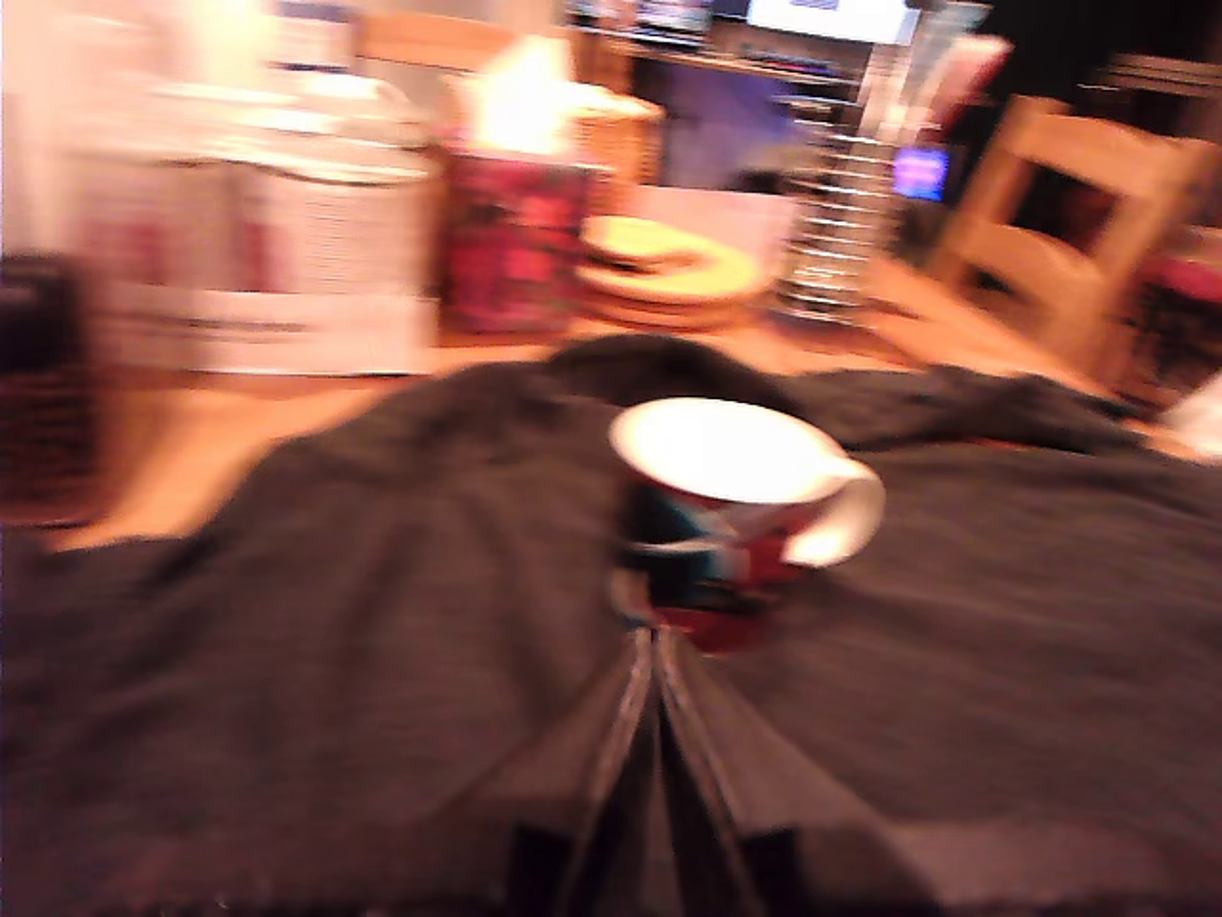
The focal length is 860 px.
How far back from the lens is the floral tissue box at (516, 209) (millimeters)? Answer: 626 millimeters
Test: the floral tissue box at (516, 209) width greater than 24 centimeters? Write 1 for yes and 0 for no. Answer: 0
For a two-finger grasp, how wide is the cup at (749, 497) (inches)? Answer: 3.9 inches
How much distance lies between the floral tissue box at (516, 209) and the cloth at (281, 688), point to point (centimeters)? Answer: 42.5 centimeters
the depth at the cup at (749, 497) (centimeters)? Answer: 32.0 centimeters
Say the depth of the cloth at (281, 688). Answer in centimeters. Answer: 29.4 centimeters
